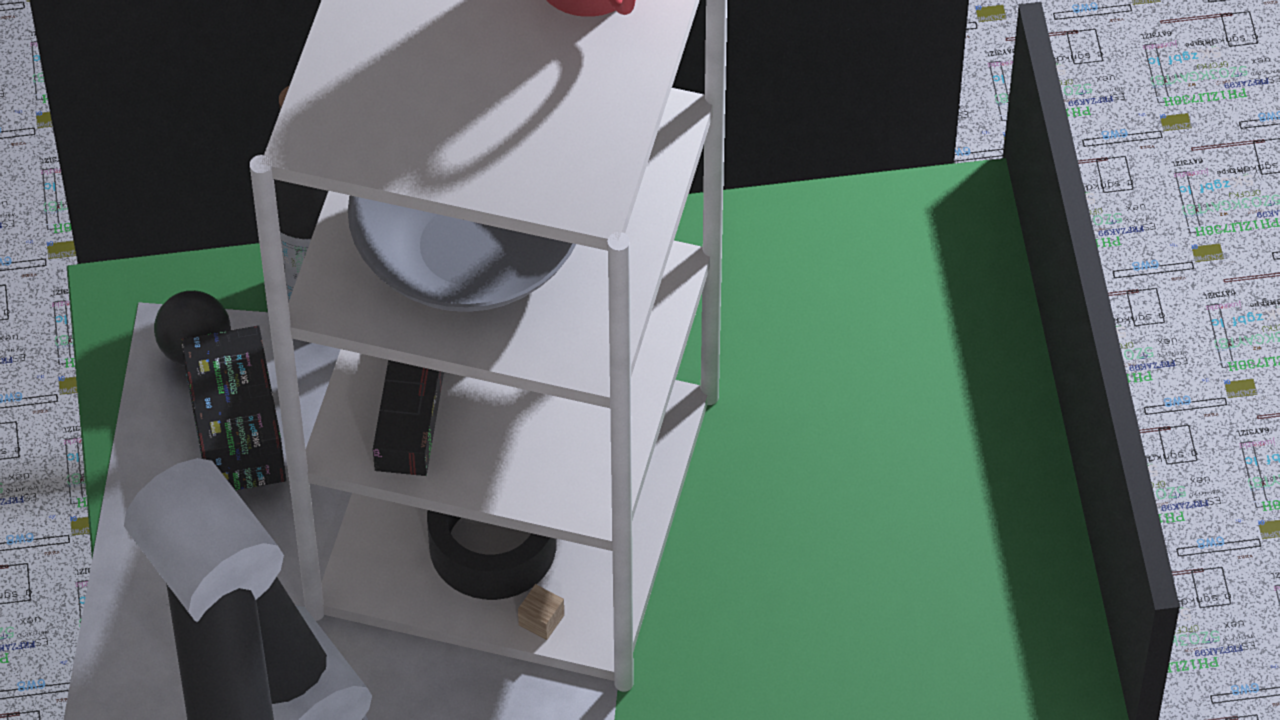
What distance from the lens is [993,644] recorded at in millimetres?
4008

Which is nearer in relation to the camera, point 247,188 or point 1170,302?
point 247,188

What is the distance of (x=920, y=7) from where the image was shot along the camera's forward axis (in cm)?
452.1

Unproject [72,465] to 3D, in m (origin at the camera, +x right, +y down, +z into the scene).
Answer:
(-0.602, 0.112, 5.053)

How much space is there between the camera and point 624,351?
354.3 centimetres

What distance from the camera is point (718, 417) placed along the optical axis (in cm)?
413.1

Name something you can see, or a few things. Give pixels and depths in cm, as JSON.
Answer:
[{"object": "ball", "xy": [188, 321], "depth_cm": 410.8}]

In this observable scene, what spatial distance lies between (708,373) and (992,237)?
1.029 feet

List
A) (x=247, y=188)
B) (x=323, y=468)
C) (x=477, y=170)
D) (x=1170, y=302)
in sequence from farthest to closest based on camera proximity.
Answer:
(x=1170, y=302), (x=247, y=188), (x=323, y=468), (x=477, y=170)

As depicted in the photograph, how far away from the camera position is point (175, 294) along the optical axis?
4.135 metres

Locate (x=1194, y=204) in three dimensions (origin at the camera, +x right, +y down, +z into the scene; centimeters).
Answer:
(60.9, -17.1, 523.1)

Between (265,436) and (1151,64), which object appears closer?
(265,436)

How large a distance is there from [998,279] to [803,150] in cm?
52.7

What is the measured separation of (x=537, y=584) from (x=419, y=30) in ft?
2.152

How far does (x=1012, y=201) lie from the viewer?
4253 mm

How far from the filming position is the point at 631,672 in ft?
13.000

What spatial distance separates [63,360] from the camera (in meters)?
5.125

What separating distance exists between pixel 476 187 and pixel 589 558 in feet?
2.135
